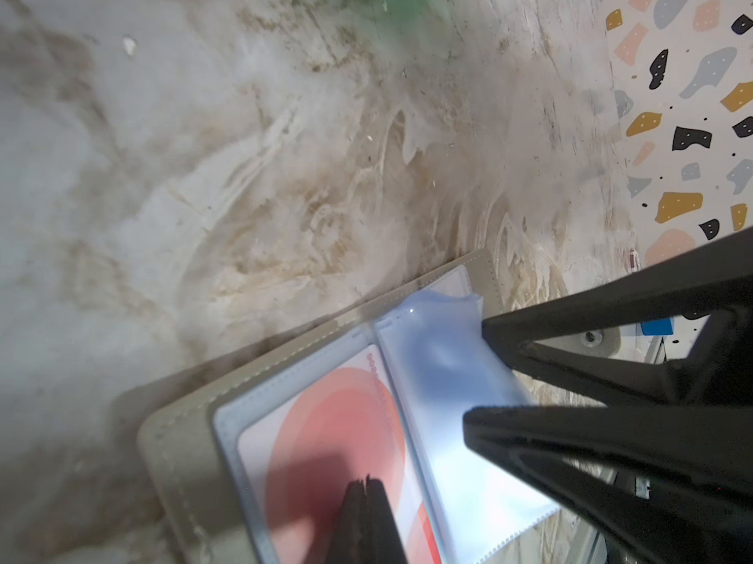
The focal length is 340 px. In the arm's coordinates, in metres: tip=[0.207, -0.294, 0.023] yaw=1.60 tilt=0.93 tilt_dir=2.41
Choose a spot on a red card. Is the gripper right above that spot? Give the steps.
Red card: pixel (331, 410)
Where the gripper would land: (328, 492)
Gap right in the picture ≈ -0.003 m
Gap up in the picture ≈ 0.023 m
Picture right, in the arm's axes = (cos(yaw), sin(yaw)) = (cos(1.60), sin(1.60)) = (-0.029, 1.000)
Picture up, in the arm's axes = (-sin(yaw), cos(yaw)) = (-1.000, -0.029)
Move = gap right · picture right + gap up · picture up = -0.003 · (-0.029, 1.000) + 0.023 · (-1.000, -0.029) = (-0.023, -0.004) m
New position = tip + move = (0.207, -0.294) + (-0.023, -0.004) = (0.184, -0.298) m
Length of the move = √((-0.023)² + (-0.004)²) = 0.023 m
Lined up (within 0.02 m)? 0.023 ≥ 0.02, so no
